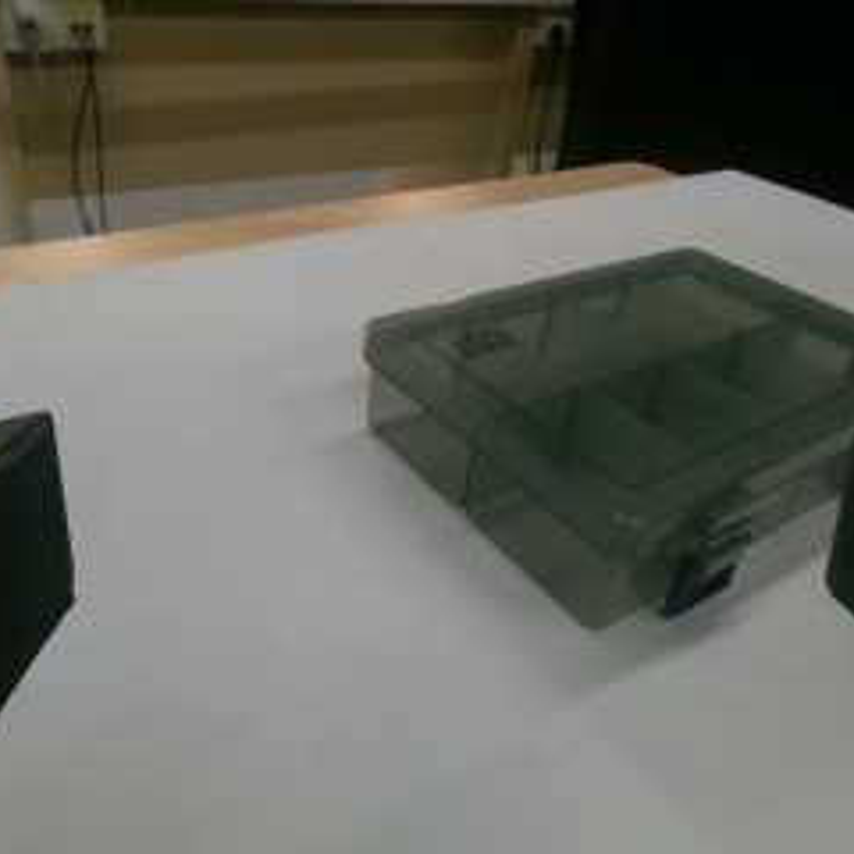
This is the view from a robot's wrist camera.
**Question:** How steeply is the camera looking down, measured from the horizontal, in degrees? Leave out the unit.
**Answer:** 34

